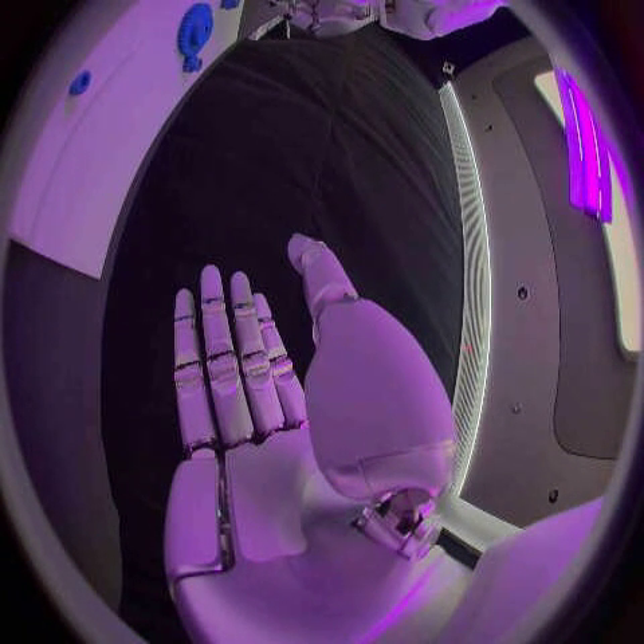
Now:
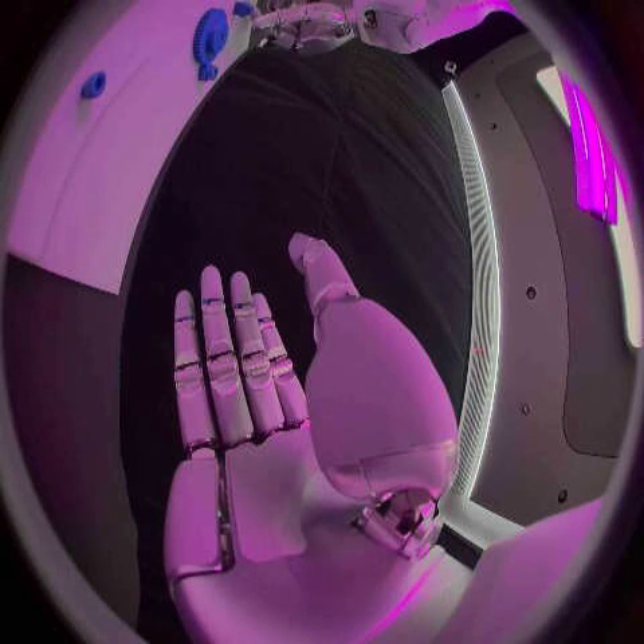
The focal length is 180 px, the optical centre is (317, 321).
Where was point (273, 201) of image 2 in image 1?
[263, 196]
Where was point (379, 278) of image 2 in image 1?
[369, 275]
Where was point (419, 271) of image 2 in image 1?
[410, 269]
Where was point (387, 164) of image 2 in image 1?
[380, 161]
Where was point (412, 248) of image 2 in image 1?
[404, 246]
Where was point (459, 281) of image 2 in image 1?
[451, 280]
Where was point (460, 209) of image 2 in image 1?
[453, 209]
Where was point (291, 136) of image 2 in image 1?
[284, 131]
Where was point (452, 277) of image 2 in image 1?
[444, 276]
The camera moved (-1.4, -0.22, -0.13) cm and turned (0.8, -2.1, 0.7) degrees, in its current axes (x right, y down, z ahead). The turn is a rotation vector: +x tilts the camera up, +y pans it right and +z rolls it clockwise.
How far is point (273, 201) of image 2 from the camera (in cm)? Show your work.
In image 1: (263, 196)
Lens distortion: too large to triangulate
Depth by eye ≈ 52.9 cm
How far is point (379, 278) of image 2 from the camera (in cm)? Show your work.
In image 1: (369, 275)
Lens distortion: too large to triangulate
Depth by eye ≈ 69.4 cm
